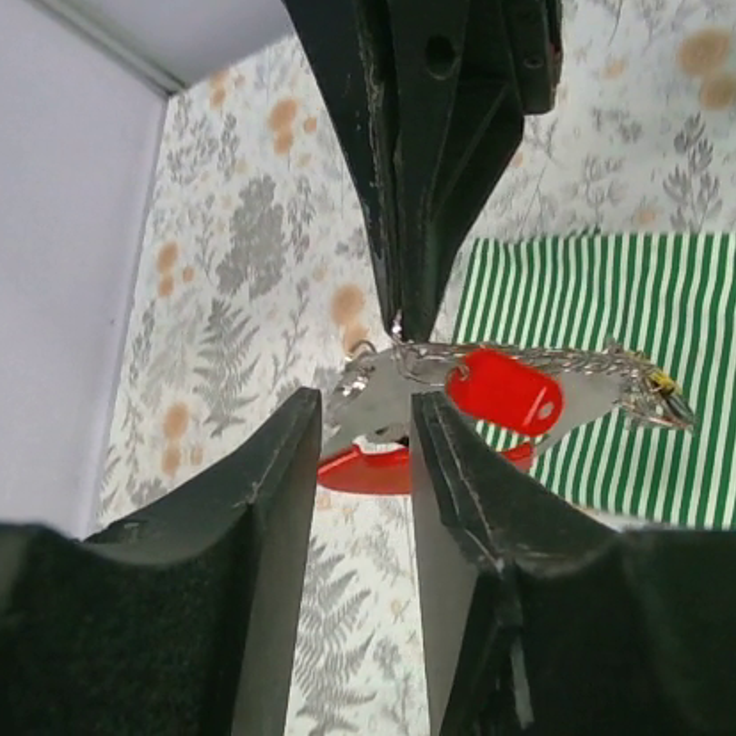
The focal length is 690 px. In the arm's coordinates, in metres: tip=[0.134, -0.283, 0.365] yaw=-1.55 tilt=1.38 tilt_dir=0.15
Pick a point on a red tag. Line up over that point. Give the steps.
Red tag: at (502, 390)
Spot straight below the gripper: (687, 567)
Offset right in the picture ~ 0.002 m
Offset up in the picture ~ 0.027 m
Picture right, in the arm's axes = (cos(yaw), sin(yaw)) = (cos(-1.55), sin(-1.55)) = (0.021, -1.000)
Picture up, in the arm's axes = (-sin(yaw), cos(yaw)) = (1.000, 0.021)
Move = offset right * picture right + offset up * picture up = 0.002 * (0.021, -1.000) + 0.027 * (1.000, 0.021) = (0.027, -0.001) m
Goal = tip + move = (0.134, -0.283) + (0.027, -0.001) = (0.161, -0.284) m
Distance to move = sqrt(0.027**2 + (-0.001)**2) = 0.027 m
Already lined up (within 0.02 m)? 0.027 >= 0.02, so no
